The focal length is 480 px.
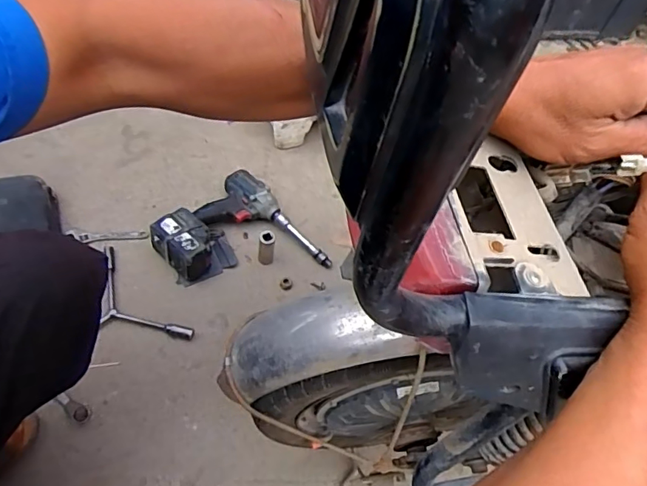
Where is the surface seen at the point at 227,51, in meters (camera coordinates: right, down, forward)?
(-0.056, -0.112, 0.283)

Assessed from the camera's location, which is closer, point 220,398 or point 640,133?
point 640,133

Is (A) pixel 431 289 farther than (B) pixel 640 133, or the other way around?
(B) pixel 640 133

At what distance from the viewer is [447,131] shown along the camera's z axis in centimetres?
11.8

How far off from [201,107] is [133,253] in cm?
62.0

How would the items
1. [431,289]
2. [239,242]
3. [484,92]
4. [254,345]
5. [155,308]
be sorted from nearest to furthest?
[484,92]
[431,289]
[254,345]
[155,308]
[239,242]

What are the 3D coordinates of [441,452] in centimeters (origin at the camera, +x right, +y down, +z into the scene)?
(9.8, 17.5, 40.3)

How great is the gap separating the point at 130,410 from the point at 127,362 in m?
0.08

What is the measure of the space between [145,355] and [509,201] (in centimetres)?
66.2

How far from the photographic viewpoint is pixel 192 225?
32.96 inches

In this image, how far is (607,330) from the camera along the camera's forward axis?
0.26 m

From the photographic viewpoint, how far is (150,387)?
0.75 metres

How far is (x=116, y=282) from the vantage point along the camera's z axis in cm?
84.0

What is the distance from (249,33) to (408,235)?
18.0cm

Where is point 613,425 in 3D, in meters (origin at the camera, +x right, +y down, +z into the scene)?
(0.135, 0.085, 0.225)

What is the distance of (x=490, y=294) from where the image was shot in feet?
0.81

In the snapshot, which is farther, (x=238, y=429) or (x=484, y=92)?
(x=238, y=429)

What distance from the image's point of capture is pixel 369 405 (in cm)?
51.3

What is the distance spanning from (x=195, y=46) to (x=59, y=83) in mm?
77

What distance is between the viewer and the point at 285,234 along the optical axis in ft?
3.08

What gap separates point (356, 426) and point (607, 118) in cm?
42.7

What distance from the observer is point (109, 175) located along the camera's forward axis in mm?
959

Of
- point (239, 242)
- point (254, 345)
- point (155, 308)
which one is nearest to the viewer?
point (254, 345)
